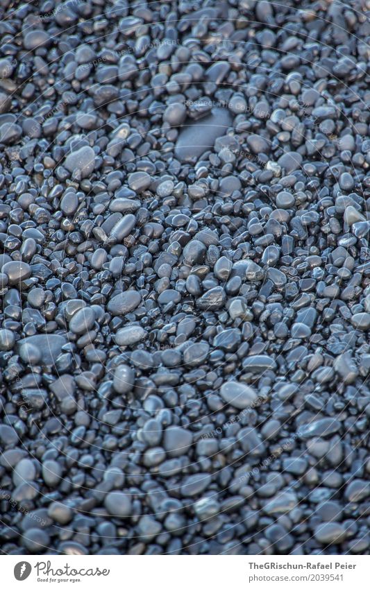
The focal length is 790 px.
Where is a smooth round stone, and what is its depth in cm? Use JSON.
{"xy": [202, 134], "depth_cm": 90.9}
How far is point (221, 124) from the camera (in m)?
0.915
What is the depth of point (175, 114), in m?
0.908
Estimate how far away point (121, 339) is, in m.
0.789
